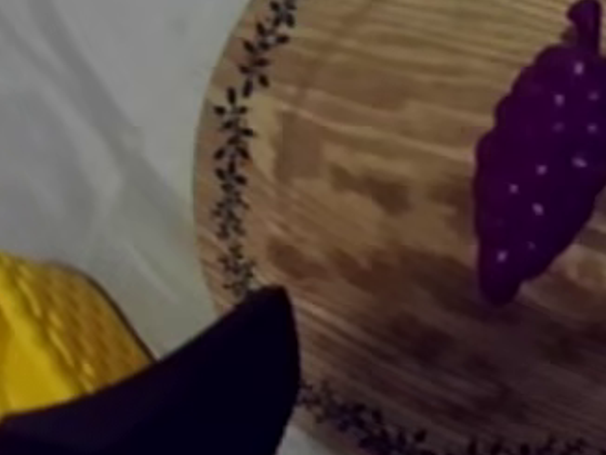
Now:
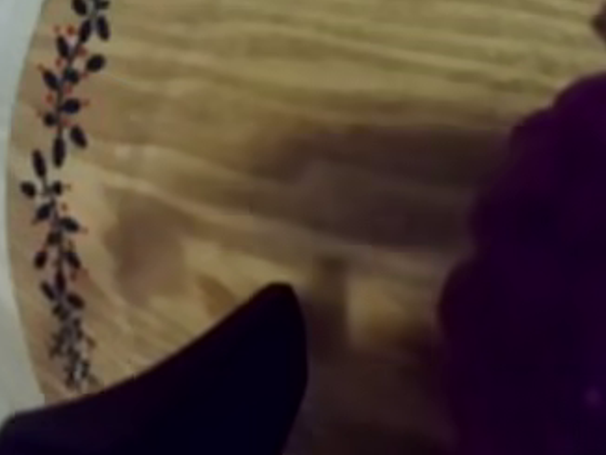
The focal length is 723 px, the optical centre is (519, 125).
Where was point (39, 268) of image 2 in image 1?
[217, 159]
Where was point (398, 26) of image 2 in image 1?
[463, 33]
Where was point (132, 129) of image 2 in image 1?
[301, 78]
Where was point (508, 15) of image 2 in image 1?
[519, 30]
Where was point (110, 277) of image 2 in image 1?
[270, 164]
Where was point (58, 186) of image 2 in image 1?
[243, 109]
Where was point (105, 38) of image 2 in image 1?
[290, 26]
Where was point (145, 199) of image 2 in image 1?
[303, 120]
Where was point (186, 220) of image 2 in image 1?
[328, 131]
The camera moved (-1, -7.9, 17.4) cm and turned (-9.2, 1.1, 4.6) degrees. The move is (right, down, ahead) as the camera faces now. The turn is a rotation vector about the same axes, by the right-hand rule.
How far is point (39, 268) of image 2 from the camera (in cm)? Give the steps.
In image 1: (217, 159)
Lens distortion: too large to triangulate
Depth ≈ 21.4 cm
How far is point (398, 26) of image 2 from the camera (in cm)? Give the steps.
In image 1: (463, 33)
Lens distortion: small
With the camera's turn undone = (463, 33) rotated by (9.2, -1.1, -4.6) degrees = (435, -83)
Shift in y = -83 − 26 = -109 px
Pixels from centre = -83 − 125 = -208 px
Depth = (focal length × move down − pixels from centre × move ahead) ÷ shift = (723 × (-7.9) − (-208) × 17.4) ÷ (-109) = (-5711.7 − (-3619.2)) ÷ (-109) = -2092.5 ÷ (-109) = 19.2 cm
